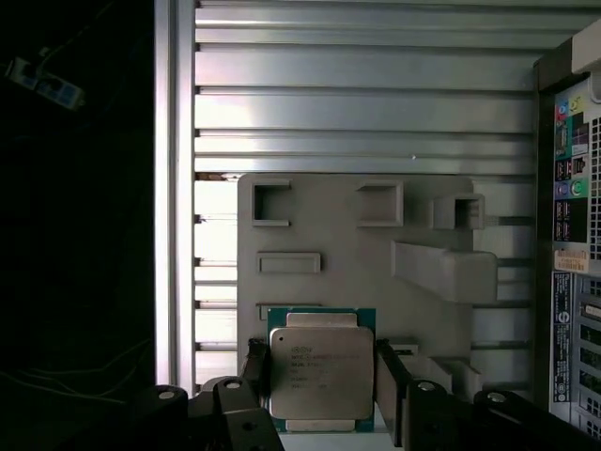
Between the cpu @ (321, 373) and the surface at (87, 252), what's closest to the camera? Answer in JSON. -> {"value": "cpu @ (321, 373)"}
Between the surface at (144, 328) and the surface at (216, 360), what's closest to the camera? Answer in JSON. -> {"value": "surface at (216, 360)"}
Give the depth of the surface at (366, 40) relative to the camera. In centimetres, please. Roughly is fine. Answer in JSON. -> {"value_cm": 34}
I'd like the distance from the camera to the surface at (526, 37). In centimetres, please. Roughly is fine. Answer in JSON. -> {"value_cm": 34}
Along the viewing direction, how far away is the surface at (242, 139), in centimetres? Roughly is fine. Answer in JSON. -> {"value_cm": 34}
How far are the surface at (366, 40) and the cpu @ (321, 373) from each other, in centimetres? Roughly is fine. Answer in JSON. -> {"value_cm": 31}
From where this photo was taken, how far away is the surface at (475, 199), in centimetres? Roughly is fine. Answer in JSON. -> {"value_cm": 31}
